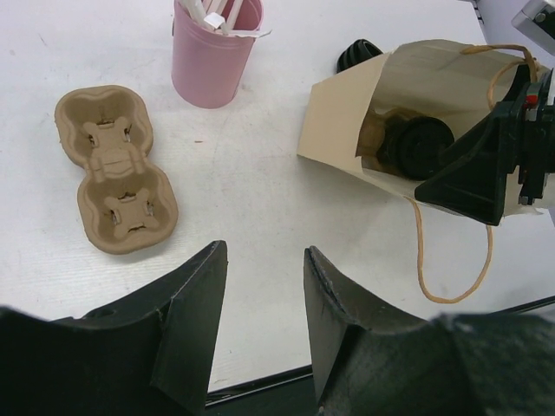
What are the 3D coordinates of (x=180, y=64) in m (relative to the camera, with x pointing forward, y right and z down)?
(0.457, -0.128, -0.199)

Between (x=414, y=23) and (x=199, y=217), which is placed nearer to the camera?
(x=199, y=217)

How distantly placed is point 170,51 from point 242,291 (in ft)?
1.277

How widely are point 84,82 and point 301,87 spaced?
34.0 cm

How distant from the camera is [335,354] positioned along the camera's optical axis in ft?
0.228

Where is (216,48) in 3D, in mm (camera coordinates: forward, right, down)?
(406, -71, -196)

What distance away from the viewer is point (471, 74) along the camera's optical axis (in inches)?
14.87

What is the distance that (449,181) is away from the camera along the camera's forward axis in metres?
0.306

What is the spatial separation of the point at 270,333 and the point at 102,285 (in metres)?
0.227

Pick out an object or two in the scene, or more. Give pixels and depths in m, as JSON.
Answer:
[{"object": "black lid", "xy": [423, 146], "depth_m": 0.485}]

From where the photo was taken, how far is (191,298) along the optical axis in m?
0.091

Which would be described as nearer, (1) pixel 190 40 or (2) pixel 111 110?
(1) pixel 190 40

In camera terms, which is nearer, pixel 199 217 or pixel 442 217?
pixel 199 217

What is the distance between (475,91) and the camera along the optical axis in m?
0.413

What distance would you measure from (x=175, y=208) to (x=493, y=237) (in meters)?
0.590

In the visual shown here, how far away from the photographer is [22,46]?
1.536ft

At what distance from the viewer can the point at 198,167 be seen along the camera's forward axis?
0.502 metres

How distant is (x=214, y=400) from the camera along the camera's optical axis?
1.411 ft
